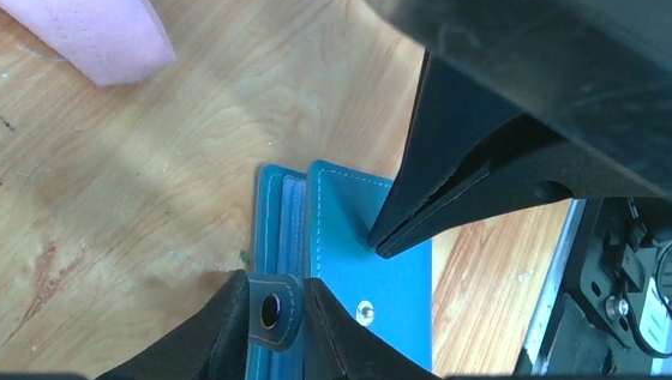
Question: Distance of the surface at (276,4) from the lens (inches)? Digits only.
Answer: 8.5

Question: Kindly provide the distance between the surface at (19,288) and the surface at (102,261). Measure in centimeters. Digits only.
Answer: 2.4

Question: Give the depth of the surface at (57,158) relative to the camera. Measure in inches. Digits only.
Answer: 5.9

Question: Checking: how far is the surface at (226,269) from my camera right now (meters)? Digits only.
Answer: 0.178

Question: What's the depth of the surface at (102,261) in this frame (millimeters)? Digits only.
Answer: 152

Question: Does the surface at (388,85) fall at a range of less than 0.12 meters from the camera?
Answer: no

